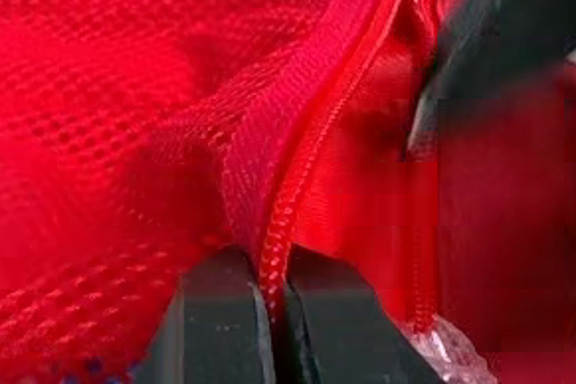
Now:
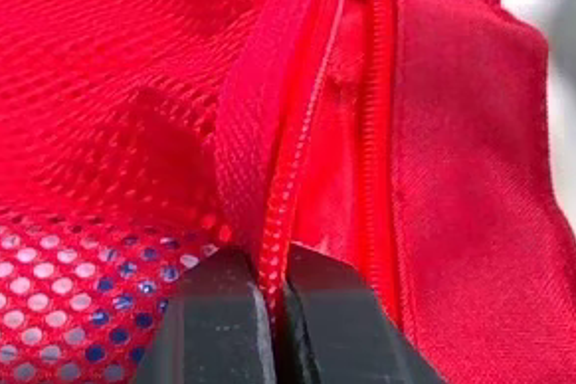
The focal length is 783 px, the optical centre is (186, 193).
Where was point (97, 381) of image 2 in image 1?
out of view
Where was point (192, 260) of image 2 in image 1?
out of view
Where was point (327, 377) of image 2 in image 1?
on the gripper
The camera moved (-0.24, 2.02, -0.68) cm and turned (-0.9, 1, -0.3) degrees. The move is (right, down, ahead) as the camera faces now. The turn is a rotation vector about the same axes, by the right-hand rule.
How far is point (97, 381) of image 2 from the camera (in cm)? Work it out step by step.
Same point in image 1: out of view, so can't triangulate
Depth by eye ≈ 10.1 cm
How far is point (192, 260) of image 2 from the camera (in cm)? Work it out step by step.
Same point in image 1: out of view, so can't triangulate
Depth by eye ≈ 10.9 cm
